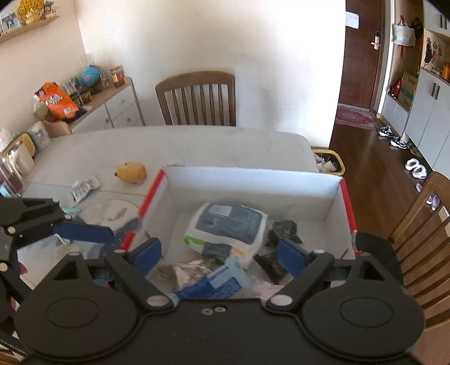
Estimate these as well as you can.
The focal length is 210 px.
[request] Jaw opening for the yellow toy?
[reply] Roughly 2.0 inches
